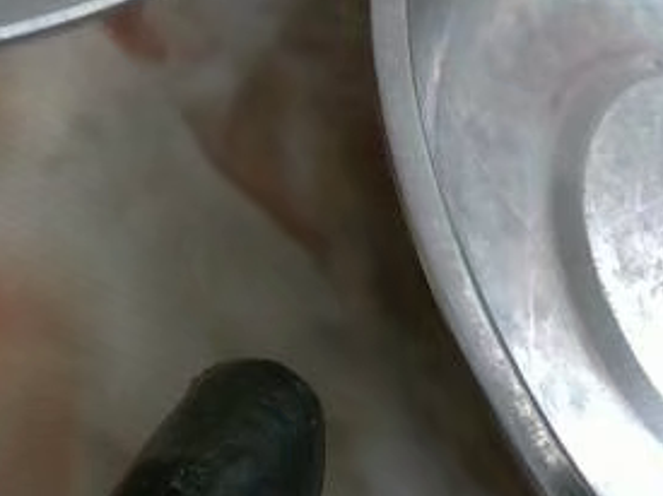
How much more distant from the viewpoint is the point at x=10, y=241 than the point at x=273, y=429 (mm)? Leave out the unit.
40
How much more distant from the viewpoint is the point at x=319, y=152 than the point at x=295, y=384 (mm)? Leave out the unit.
52
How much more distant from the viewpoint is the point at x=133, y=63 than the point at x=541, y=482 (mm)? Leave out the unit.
30
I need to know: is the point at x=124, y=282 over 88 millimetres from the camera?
Yes
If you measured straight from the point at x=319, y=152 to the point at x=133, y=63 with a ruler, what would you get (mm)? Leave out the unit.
28
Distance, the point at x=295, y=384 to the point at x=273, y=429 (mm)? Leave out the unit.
14
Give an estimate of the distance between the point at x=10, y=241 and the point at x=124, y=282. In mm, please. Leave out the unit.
14
